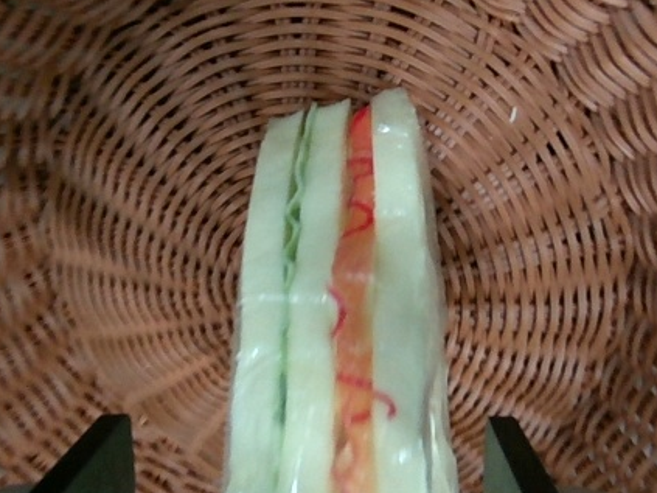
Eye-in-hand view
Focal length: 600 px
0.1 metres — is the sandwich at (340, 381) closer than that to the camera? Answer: nope
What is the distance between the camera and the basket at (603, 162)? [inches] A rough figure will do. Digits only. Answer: 7
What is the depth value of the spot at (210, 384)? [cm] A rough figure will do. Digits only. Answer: 25
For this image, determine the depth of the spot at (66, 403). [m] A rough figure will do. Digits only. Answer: 0.25
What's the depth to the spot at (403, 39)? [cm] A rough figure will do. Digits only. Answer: 18
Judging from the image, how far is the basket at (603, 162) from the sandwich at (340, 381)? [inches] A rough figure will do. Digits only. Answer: 4
